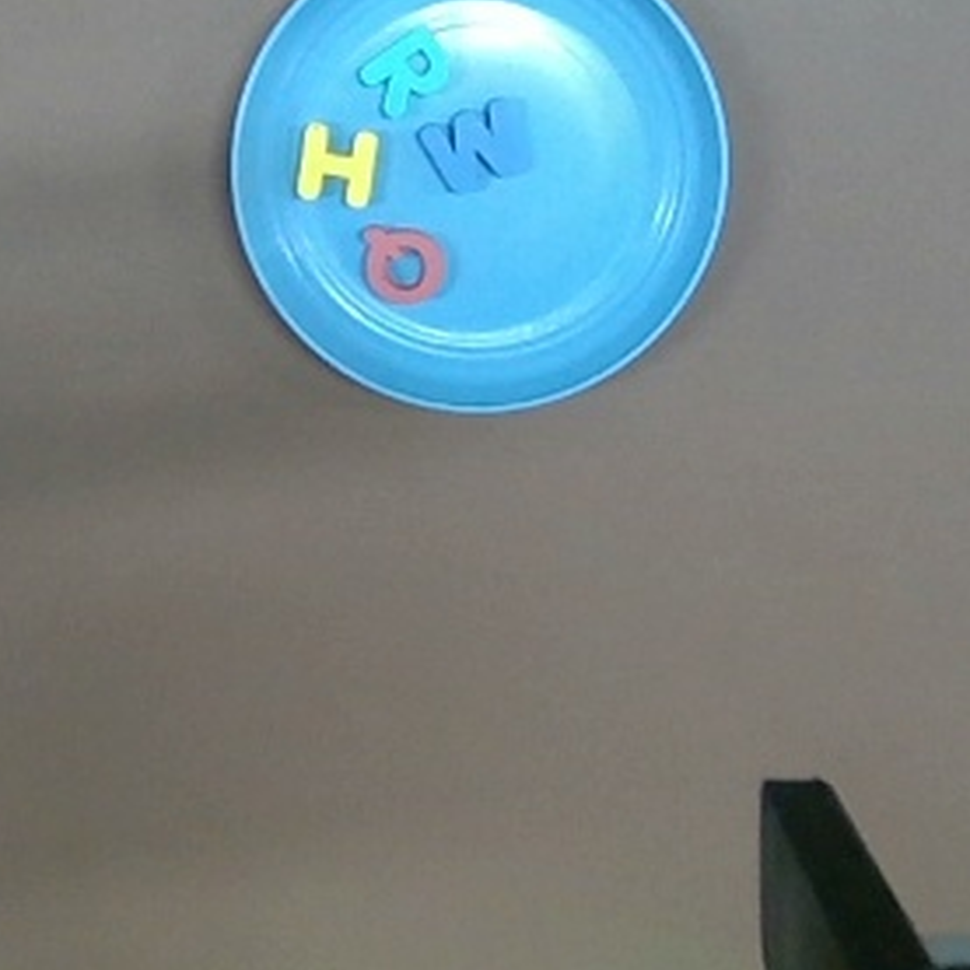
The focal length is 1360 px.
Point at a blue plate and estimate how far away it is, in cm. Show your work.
Pixel: (586, 197)
Endpoints: (229, 166), (726, 166)
Size in the image = 726 − 229 = 497 px
True size ≈ 19.8 cm
Distance from the camera = focal length × true size ÷ size in the image = 1360 × 19.8 ÷ 497 = 54.2 cm
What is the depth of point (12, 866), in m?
0.639
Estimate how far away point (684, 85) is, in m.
0.537
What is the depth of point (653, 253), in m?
0.556
